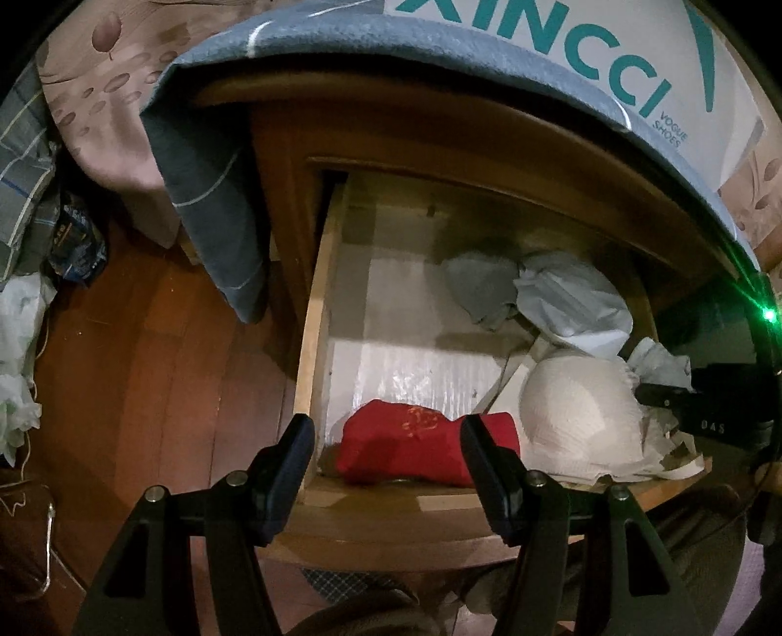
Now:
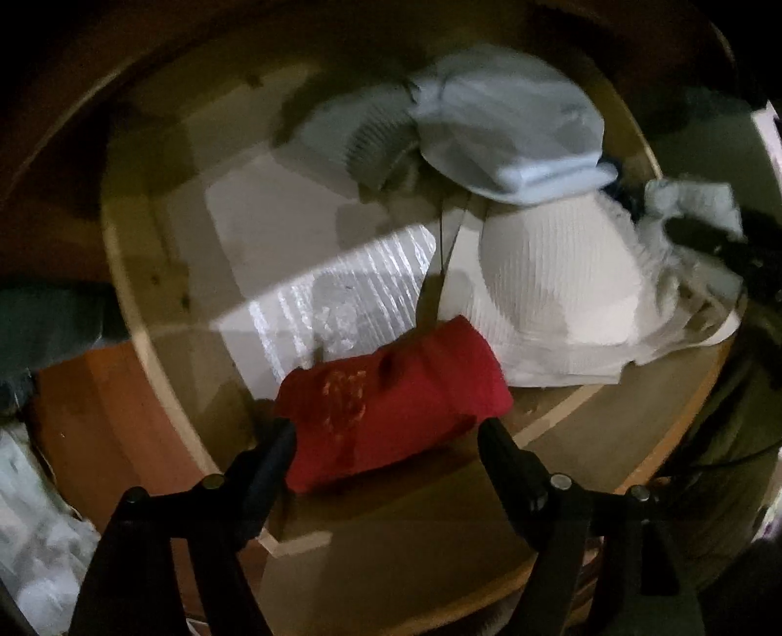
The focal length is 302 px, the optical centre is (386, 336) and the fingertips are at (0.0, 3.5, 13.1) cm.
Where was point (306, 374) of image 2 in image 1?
[383, 405]
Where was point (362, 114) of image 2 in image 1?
[488, 271]
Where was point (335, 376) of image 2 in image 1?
[398, 412]
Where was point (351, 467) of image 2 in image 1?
[386, 468]
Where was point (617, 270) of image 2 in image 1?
[612, 414]
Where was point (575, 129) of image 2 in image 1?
[612, 319]
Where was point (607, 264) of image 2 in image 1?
[606, 407]
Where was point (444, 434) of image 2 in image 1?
[465, 473]
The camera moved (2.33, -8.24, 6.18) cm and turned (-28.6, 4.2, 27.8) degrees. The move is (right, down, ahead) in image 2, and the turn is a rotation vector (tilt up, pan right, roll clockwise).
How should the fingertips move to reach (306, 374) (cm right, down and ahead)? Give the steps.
Match in image 1: (383, 405)
Lens distortion: small
Corrected for the turn = (383, 405) rotated by (28.6, -4.2, -27.8) degrees = (357, 256)
Shift in y = 256 - 374 = -118 px
Pixels from centre = 256 - 336 = -80 px
Depth = (focal length · move down - pixels from centre · move ahead) / shift = (302 · (-8.24) - (-80) · 6.18) / (-118) = (-2488.48 - (-494.4)) / (-118) = -1994.08 / (-118) = 16.9 cm
Right of the camera = (x - centre x) · depth / focal length = (306 - 386) · 16.9 / 302 = -4.5 cm
Down from the camera = (y - centre y) · depth / focal length = (374 - 336) · 16.9 / 302 = 2.1 cm
Offset = (right, down, depth) - fingertips = (-4.5, 2.1, 16.9) - (0.0, 3.5, 13.1) = (-4.5, -1.4, 3.8) cm
If I closed now, would that point be between the fingertips? no
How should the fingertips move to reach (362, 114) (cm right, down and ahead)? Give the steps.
Match in image 1: (488, 271)
Lens distortion: too large to triangulate
Estimated depth ≈ 13.8 cm
Right of the camera ≈ -1.4 cm
Down from the camera ≈ -12.8 cm
Offset = (right, down, depth) - fingertips = (-1.4, -12.8, 13.8) - (0.0, 3.5, 13.1) = (-1.4, -16.3, 0.7) cm
If I closed now, would that point be between the fingertips? no
